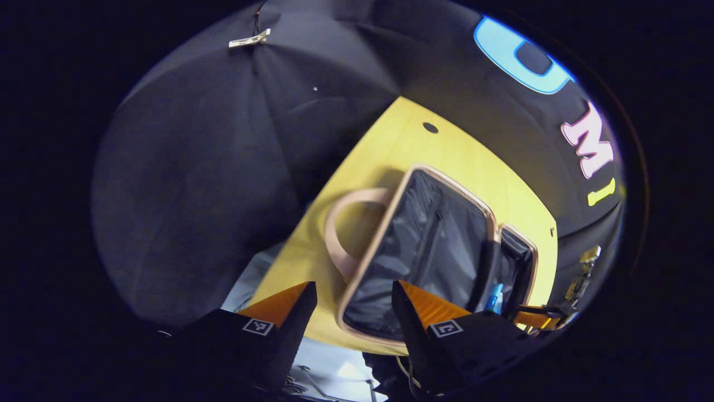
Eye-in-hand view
1. Less than 100 cm from the camera: is that where the surface at x=449, y=119 is? (yes/no)
yes
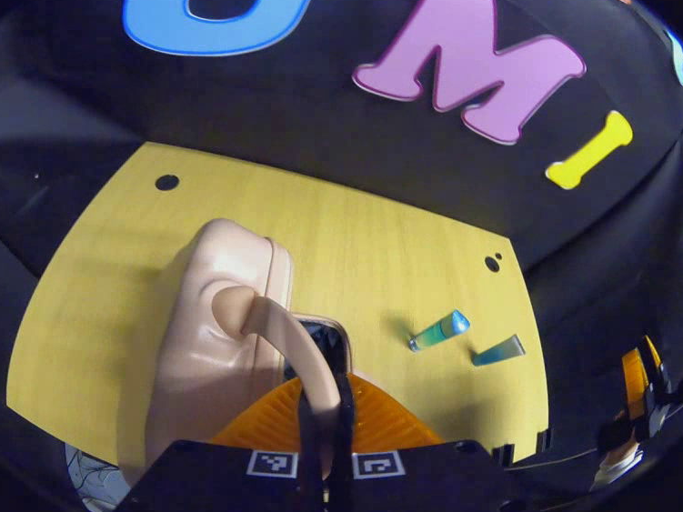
2. Less than 100 cm from the camera: is that where the yellow wooden table at x=366, y=231 is? (yes/no)
yes
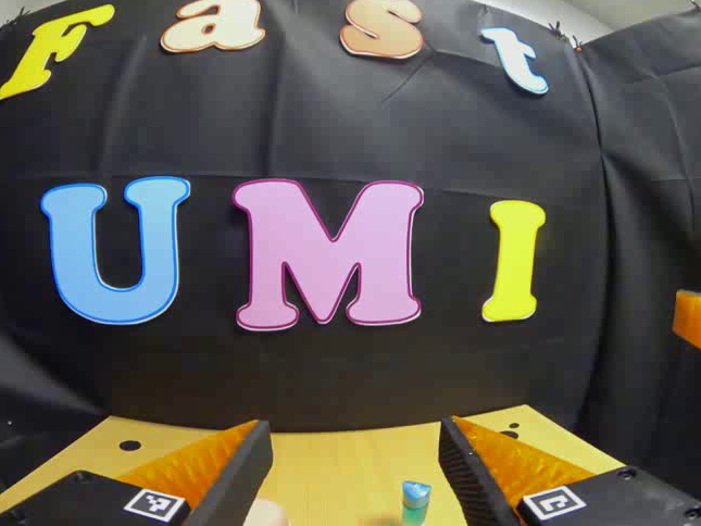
3. Less than 100 cm from the camera: is that where the surface at x=192, y=19 is? (yes/no)
yes
